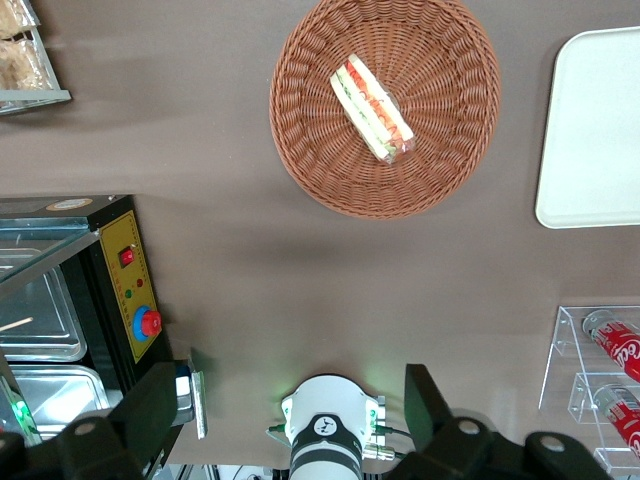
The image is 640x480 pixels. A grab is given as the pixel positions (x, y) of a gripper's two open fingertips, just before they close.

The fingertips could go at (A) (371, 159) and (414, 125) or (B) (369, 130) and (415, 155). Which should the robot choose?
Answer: A

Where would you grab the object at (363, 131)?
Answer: [[357, 142], [402, 104]]

